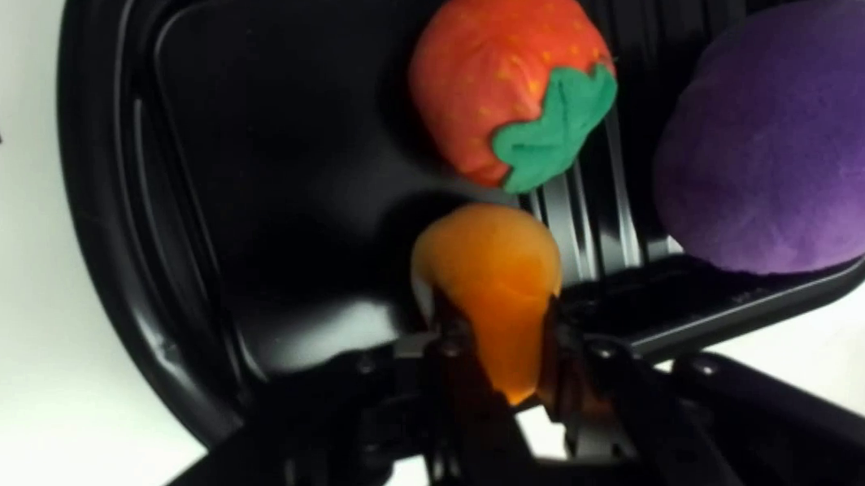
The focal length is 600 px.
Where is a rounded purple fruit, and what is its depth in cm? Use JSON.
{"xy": [791, 135], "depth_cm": 15.1}
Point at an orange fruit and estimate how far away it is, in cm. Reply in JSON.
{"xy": [490, 241], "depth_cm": 15.6}
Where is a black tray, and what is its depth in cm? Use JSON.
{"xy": [288, 111], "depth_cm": 17.7}
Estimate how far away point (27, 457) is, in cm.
18.0
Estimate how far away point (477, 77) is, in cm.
14.0
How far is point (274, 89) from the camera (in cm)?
17.5
